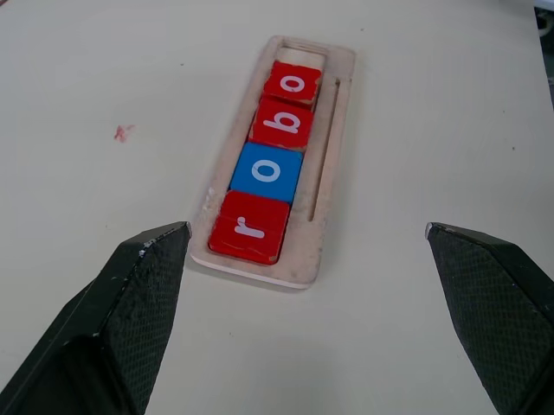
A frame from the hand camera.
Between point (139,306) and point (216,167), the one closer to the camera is point (139,306).
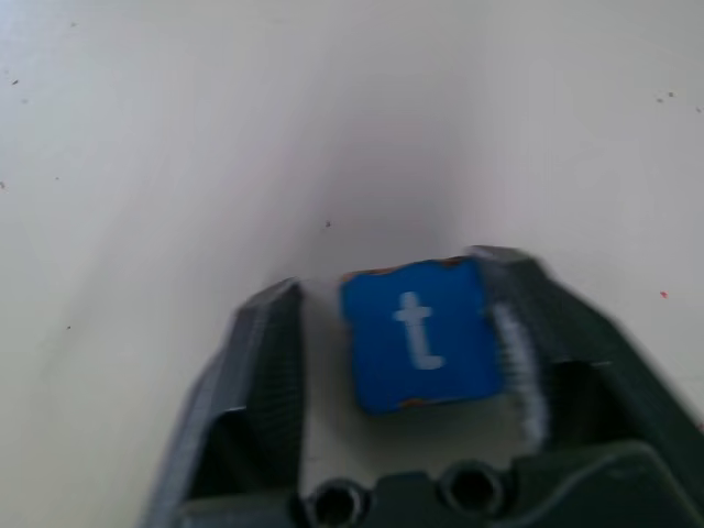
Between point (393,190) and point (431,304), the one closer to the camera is point (431,304).
